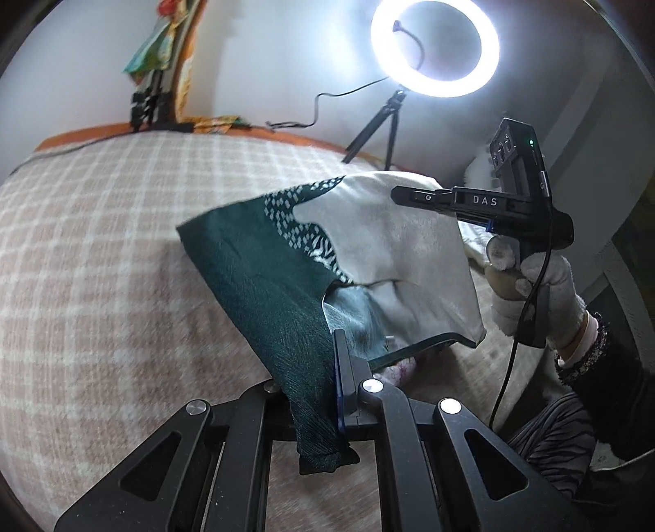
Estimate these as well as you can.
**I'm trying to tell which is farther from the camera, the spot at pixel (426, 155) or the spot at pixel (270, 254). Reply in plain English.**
The farther one is the spot at pixel (426, 155).

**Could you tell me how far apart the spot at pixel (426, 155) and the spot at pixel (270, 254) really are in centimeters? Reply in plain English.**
Roughly 68.7 cm in a straight line.

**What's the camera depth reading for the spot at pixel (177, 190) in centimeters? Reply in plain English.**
Depth: 25.3 cm.

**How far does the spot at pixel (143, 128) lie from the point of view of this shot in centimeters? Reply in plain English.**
29.7 cm from the camera.

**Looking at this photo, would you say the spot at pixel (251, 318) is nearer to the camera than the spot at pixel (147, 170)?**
yes

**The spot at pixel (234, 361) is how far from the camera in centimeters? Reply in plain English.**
Looks like 17.6 cm.

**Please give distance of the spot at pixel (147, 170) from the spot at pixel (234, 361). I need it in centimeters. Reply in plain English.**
Somewhere around 26.8 cm.

